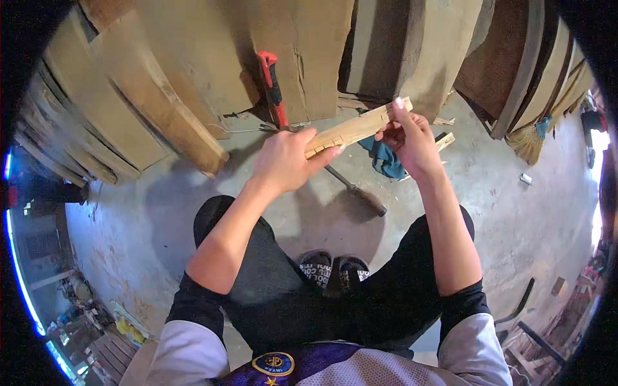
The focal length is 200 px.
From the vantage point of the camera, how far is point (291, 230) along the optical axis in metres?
0.69

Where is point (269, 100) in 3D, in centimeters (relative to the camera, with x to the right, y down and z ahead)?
(-12.9, -28.0, 52.7)

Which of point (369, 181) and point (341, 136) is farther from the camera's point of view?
point (369, 181)

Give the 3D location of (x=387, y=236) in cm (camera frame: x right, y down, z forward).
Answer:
(26.2, 14.3, 66.7)

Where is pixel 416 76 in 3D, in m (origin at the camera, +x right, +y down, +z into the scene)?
(0.273, -0.316, 0.404)

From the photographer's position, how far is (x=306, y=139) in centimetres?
27.9

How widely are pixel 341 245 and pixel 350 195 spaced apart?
18.0 centimetres

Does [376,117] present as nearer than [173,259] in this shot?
Yes

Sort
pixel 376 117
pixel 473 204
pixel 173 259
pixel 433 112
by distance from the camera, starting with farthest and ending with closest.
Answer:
pixel 173 259, pixel 473 204, pixel 433 112, pixel 376 117

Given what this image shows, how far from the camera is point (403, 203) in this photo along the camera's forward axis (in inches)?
25.59

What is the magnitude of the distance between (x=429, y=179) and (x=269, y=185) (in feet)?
0.76

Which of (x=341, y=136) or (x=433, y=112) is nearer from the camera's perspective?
(x=341, y=136)

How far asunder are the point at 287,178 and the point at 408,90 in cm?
44.8

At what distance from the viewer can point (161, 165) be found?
28.68 inches

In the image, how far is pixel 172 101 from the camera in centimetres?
36.1

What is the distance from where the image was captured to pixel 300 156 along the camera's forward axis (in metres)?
0.28

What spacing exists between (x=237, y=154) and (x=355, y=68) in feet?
1.70

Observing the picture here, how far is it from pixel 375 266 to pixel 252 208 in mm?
548

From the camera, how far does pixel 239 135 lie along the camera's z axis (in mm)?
688

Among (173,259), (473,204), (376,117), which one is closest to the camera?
(376,117)

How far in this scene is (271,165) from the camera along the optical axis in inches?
10.82

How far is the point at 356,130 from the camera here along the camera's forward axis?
0.27 metres

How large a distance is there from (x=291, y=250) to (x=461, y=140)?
792 mm
